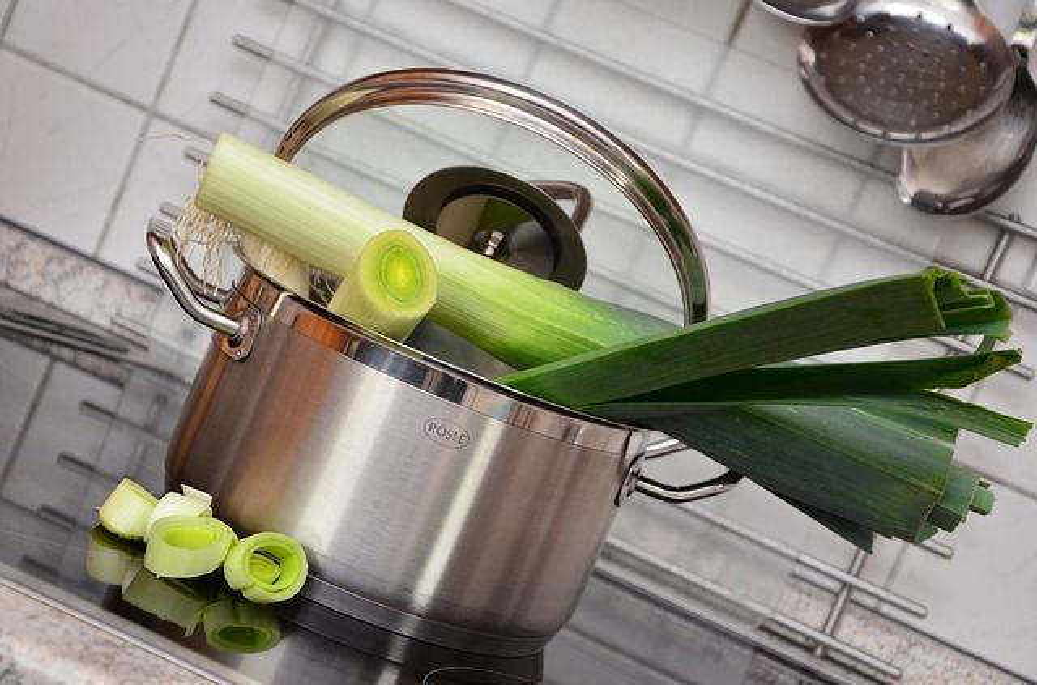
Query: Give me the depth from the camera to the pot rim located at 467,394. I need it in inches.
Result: 41
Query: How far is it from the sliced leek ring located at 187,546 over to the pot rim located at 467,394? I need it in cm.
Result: 15
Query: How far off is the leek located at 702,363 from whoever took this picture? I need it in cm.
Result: 104
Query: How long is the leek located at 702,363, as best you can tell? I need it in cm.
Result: 41
